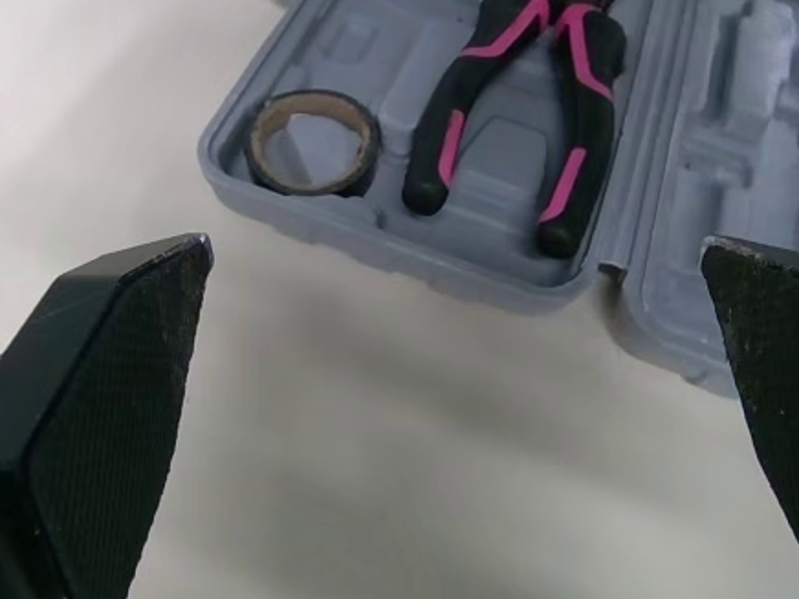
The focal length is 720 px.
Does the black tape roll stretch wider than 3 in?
nope
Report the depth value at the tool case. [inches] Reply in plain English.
About 10.3 in from the camera.
